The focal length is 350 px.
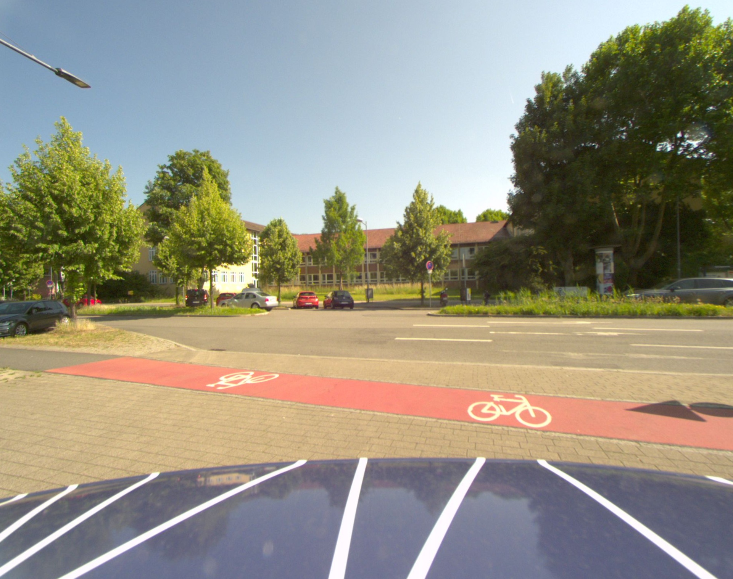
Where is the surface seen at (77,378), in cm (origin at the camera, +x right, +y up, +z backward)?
(-603, -186, -723)

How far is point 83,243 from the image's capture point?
13634 mm

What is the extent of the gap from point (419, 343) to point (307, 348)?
11.2 ft

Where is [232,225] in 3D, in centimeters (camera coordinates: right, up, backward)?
(-801, 383, -2059)

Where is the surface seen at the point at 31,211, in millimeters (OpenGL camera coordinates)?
(-12036, 2781, -12333)

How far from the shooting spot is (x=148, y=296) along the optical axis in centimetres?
4590

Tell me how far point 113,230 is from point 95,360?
6.66 m

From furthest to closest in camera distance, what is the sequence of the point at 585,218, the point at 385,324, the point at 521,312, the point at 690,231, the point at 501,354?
1. the point at 690,231
2. the point at 585,218
3. the point at 521,312
4. the point at 385,324
5. the point at 501,354

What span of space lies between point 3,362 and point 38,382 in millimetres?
3788

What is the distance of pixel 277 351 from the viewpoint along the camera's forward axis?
34.1 ft

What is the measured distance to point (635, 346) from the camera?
924cm

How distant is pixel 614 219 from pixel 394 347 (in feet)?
105

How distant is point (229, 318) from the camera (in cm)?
1943

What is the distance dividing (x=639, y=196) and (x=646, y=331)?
80.2ft

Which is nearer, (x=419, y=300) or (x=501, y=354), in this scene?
(x=501, y=354)

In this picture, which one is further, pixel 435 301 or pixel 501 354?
pixel 435 301

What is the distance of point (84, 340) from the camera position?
1258 cm

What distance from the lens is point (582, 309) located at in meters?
15.1

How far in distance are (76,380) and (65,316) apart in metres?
12.2

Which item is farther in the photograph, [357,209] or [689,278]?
[357,209]

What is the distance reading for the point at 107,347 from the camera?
1118 centimetres

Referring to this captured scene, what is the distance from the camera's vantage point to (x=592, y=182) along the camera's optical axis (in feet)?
91.9

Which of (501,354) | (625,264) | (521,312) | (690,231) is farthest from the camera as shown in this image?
(690,231)
